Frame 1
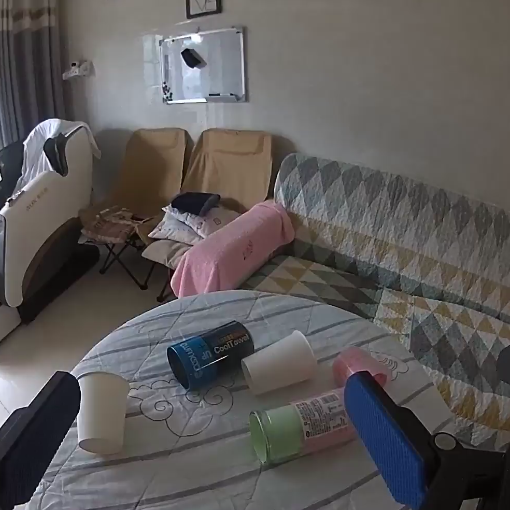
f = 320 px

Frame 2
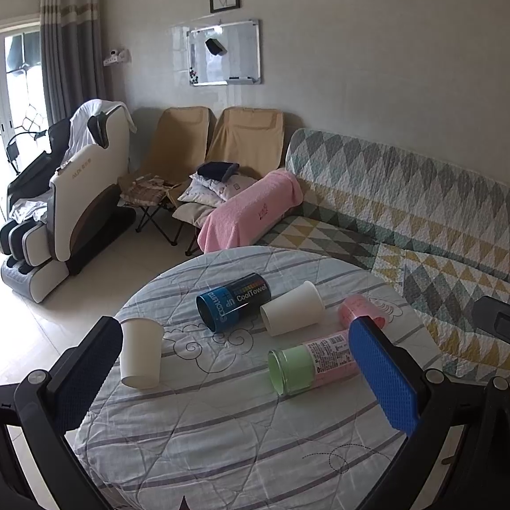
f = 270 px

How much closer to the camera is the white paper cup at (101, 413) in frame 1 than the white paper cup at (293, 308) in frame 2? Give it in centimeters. 6.4
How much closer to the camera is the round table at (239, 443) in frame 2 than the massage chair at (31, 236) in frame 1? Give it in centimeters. 123.7
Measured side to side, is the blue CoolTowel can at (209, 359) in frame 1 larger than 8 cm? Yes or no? No.
